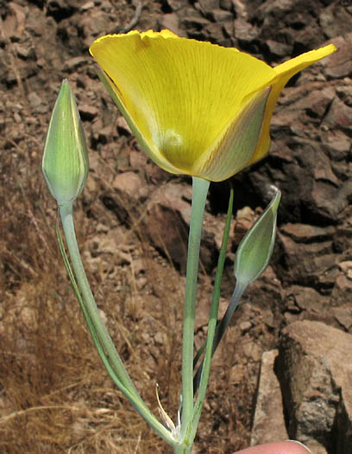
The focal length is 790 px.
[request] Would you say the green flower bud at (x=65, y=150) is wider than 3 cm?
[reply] no
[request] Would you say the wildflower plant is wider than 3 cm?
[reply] yes
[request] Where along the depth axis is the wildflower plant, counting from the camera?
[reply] 22.0 cm
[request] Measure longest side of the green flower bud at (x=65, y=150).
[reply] 3.6 cm
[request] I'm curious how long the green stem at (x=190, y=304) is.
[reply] 7.5 cm
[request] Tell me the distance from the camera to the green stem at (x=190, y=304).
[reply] 22.5 cm
